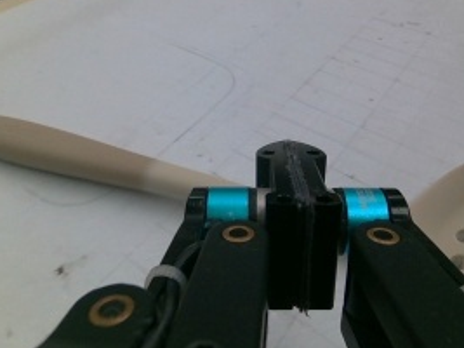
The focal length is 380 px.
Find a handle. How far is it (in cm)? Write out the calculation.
Pixel: (23, 143)
Edges: (87, 178), (96, 140)
Apparent size = √((96 - 87)² + (178 - 140)²) = 39 px
True size ≈ 1.8 cm
Distance = focal length × true size / apparent size = 380 × 1.8 / 39 = 17.5 cm
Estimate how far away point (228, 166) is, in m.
0.198
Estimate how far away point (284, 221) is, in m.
0.072
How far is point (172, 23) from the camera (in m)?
0.307
